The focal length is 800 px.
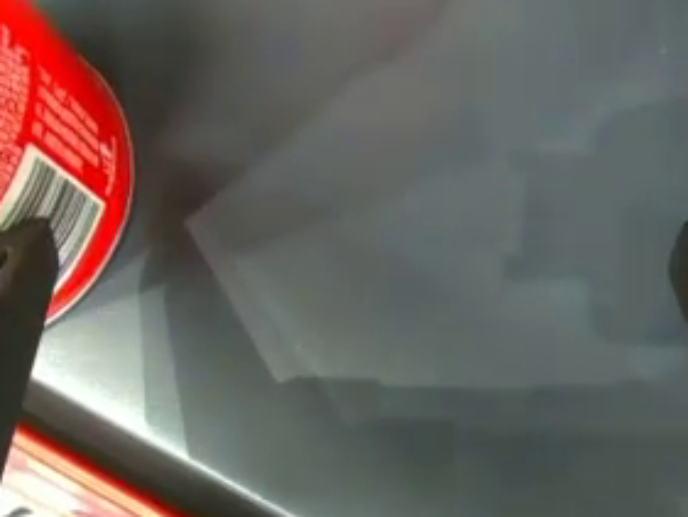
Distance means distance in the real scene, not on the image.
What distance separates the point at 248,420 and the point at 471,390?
0.040 metres

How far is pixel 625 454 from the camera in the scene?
0.139 meters

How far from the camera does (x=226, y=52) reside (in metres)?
0.158

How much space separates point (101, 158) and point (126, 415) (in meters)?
0.046

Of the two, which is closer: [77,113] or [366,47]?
[77,113]

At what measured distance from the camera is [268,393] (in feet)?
0.468

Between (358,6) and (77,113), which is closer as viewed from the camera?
(77,113)

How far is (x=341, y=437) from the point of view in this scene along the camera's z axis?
0.141m

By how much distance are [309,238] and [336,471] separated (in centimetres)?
4.2

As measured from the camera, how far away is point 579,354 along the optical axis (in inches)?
5.62

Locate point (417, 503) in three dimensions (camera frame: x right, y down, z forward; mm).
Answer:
(12, 42, 138)

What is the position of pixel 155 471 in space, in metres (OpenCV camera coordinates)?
(-0.034, 0.039, 0.143)

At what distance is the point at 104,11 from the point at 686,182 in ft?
0.385

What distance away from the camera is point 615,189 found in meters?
0.149

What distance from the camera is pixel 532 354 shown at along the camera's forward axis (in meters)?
0.143

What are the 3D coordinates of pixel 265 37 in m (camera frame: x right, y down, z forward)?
(-0.016, -0.043, 0.158)

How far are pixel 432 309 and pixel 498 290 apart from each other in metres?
0.012

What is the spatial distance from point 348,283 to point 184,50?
57mm

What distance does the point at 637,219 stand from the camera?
0.485ft

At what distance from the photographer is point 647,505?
137 millimetres
